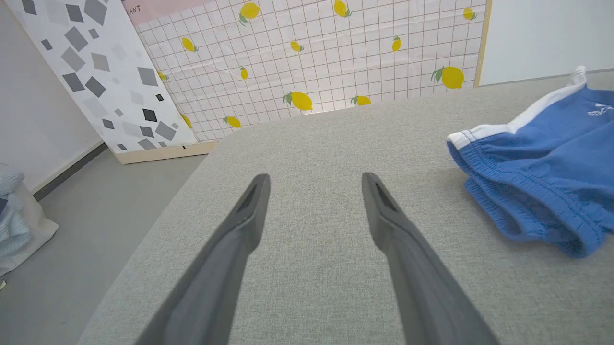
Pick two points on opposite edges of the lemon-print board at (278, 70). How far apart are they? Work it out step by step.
Physical span ≈ 127.2 cm
Opposite edges: (158, 70), (475, 70)
Apparent span = 475 - 158 = 317 px
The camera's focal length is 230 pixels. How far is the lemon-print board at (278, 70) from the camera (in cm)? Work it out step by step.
Distance from the camera = focal length × physical span / apparent span = 230 × 127.2 / 317 = 92.3 cm
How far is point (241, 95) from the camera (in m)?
1.019
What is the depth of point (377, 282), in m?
0.197
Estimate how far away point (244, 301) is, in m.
0.213
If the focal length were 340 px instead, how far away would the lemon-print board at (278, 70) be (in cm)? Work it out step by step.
Distance from the camera = focal length × physical span / apparent span = 340 × 127.2 / 317 = 136.4 cm
